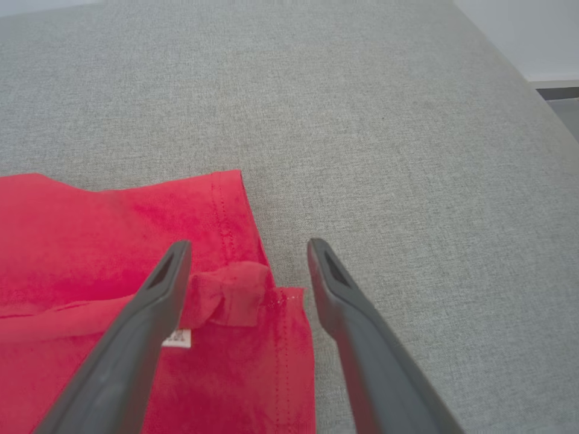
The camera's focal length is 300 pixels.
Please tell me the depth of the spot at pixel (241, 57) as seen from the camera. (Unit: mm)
251
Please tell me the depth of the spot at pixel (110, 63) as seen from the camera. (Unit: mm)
235
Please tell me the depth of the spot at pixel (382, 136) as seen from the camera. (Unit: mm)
219
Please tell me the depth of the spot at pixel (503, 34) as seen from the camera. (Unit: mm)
632
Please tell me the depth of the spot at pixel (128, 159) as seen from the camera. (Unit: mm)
187
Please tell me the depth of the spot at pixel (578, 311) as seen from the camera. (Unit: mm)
174
